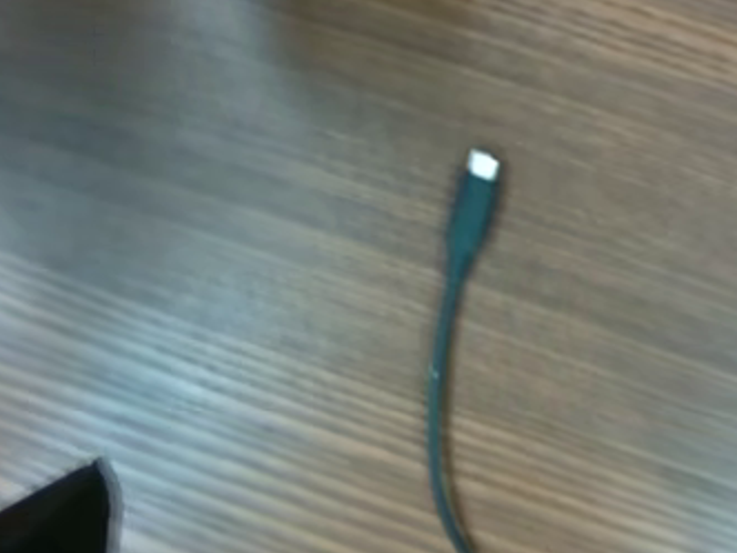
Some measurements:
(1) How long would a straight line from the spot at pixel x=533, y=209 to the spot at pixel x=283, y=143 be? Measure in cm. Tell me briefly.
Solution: roughly 8.3 centimetres
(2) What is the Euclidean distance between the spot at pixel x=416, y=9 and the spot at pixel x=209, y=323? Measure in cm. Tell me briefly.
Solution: Roughly 12.7 centimetres in a straight line.
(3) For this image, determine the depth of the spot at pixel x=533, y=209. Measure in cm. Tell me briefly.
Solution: 21.9 centimetres or so.
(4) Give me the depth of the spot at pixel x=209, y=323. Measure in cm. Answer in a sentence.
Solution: It's roughly 25.9 centimetres from the lens.
